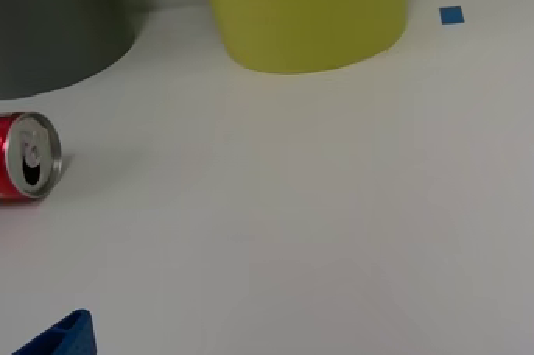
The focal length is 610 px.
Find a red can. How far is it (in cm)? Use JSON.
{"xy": [11, 154], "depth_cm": 34.8}
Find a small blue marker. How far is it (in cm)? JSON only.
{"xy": [452, 13], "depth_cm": 52.7}
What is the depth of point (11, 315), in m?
0.295
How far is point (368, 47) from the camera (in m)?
0.471
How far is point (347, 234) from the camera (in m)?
0.312
